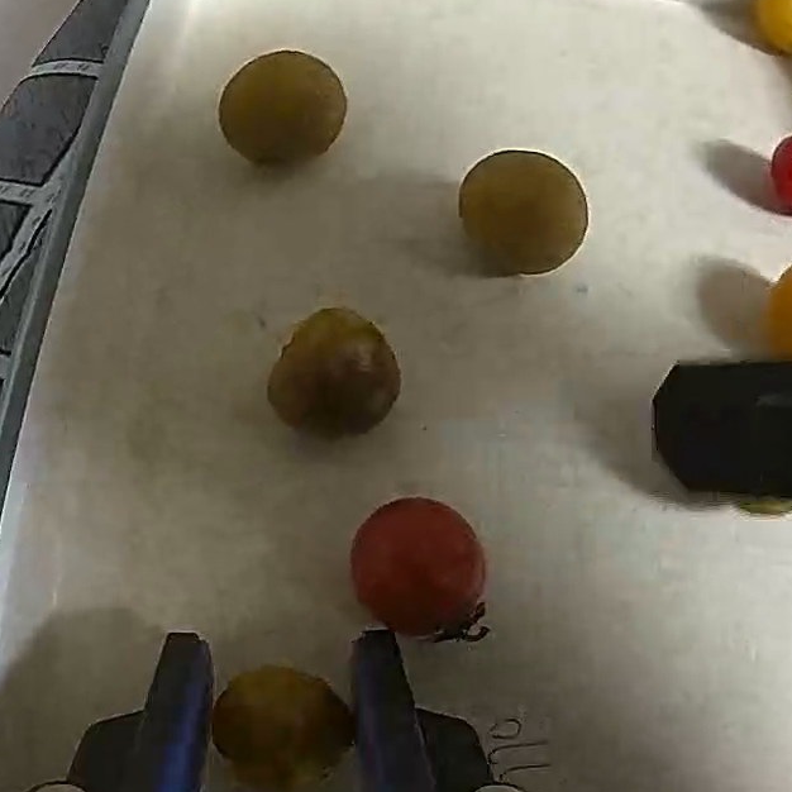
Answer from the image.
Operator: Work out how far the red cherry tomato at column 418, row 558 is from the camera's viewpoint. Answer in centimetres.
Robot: About 11.8 centimetres from the camera.
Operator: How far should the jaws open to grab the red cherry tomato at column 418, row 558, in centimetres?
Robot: Something like 2.1 centimetres.
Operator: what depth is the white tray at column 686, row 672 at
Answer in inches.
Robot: 4.8 inches, roughly.
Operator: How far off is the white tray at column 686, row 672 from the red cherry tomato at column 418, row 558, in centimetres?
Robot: It's about 5.7 centimetres.
